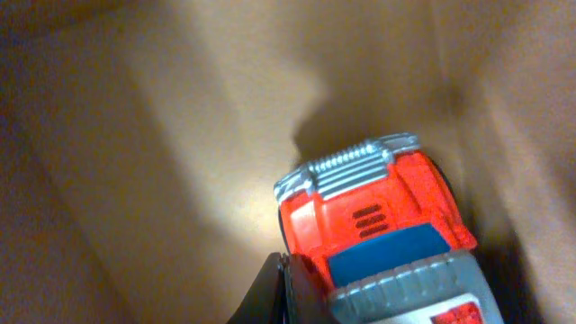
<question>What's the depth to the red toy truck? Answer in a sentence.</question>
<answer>The red toy truck sits 86 mm from the camera.</answer>
